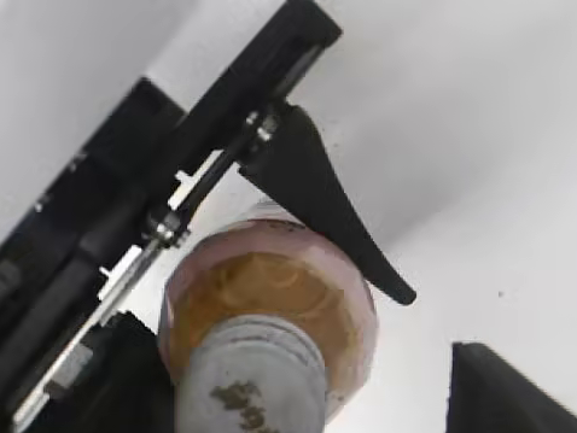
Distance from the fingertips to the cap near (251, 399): 0.5 inches.
